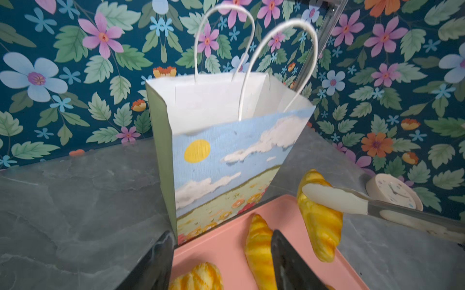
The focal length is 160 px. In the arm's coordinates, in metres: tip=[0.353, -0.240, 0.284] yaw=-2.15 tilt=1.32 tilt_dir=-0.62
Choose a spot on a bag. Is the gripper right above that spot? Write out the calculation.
Bag: at (226, 127)
Going straight down, the gripper lands: below the picture
Error right in the picture ≈ 0.005 m
Error up in the picture ≈ 0.100 m
Picture right, in the arm's axes = (cos(yaw), sin(yaw)) = (cos(-2.15), sin(-2.15)) = (-0.547, -0.837)
Picture up, in the arm's axes = (-sin(yaw), cos(yaw)) = (0.837, -0.547)
Move = error right * picture right + error up * picture up = 0.005 * (-0.547, -0.837) + 0.100 * (0.837, -0.547) = (0.081, -0.059) m
Goal = tip + move = (0.353, -0.240) + (0.081, -0.059) = (0.434, -0.299) m
Distance to move = sqrt(0.081^2 + (-0.059)^2) = 0.100 m
Lined up (within 0.02 m)? 0.100 >= 0.02, so no
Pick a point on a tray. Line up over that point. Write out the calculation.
Tray: at (217, 248)
Going straight down, the gripper lands: below the picture
Error right in the picture ≈ 0.036 m
Error up in the picture ≈ 0.084 m
Picture right, in the arm's axes = (cos(yaw), sin(yaw)) = (cos(-2.15), sin(-2.15)) = (-0.547, -0.837)
Picture up, in the arm's axes = (-sin(yaw), cos(yaw)) = (0.837, -0.547)
Move = error right * picture right + error up * picture up = 0.036 * (-0.547, -0.837) + 0.084 * (0.837, -0.547) = (0.051, -0.076) m
Goal = tip + move = (0.353, -0.240) + (0.051, -0.076) = (0.404, -0.316) m
Distance to move = sqrt(0.051^2 + (-0.076)^2) = 0.092 m
Lined up before the move (within 0.02 m)? 0.092 >= 0.02, so no
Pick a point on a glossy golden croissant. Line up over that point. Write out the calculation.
Glossy golden croissant: at (322, 219)
Going straight down, the gripper lands: below the picture
Error right in the picture ≈ 0.187 m
Error up in the picture ≈ 0.085 m
Picture right, in the arm's axes = (cos(yaw), sin(yaw)) = (cos(-2.15), sin(-2.15)) = (-0.547, -0.837)
Picture up, in the arm's axes = (-sin(yaw), cos(yaw)) = (0.837, -0.547)
Move = error right * picture right + error up * picture up = 0.187 * (-0.547, -0.837) + 0.085 * (0.837, -0.547) = (-0.031, -0.203) m
Goal = tip + move = (0.353, -0.240) + (-0.031, -0.203) = (0.322, -0.443) m
Distance to move = sqrt((-0.031)^2 + (-0.203)^2) = 0.205 m
Lined up before the move (within 0.02 m)? 0.205 >= 0.02, so no
